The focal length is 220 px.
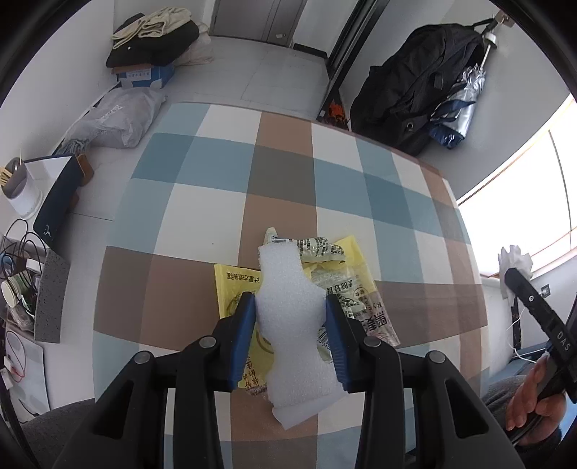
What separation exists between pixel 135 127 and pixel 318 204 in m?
0.802

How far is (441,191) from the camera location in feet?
0.960

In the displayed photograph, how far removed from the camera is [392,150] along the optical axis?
287 mm

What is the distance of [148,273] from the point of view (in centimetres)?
13.4

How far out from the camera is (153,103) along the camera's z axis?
65.4 cm

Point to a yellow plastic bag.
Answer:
(237,288)

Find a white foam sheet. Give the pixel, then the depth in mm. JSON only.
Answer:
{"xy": [288, 318], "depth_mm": 107}

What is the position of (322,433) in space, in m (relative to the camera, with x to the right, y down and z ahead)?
(0.026, 0.141, 0.123)

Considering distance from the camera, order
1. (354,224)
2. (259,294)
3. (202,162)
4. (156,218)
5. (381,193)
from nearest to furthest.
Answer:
(259,294)
(156,218)
(202,162)
(354,224)
(381,193)

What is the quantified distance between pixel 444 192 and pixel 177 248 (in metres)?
0.380

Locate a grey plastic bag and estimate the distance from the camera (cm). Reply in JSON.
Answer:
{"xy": [115, 119], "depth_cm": 51.9}

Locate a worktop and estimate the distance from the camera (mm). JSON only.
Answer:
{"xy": [224, 188], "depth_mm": 180}

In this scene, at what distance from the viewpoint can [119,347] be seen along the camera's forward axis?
10.7 centimetres

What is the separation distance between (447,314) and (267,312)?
220 mm

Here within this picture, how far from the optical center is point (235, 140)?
20.5 centimetres

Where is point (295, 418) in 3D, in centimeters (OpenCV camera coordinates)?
(0.5, 10.6, 10.7)

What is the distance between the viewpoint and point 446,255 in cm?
23.5

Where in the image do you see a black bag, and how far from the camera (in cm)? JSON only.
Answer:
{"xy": [414, 86], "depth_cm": 31.6}

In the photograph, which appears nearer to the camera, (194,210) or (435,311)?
(194,210)

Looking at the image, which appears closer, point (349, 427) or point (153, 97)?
point (349, 427)

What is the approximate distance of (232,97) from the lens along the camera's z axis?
926mm

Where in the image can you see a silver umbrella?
(458,108)

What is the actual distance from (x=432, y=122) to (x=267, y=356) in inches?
20.04
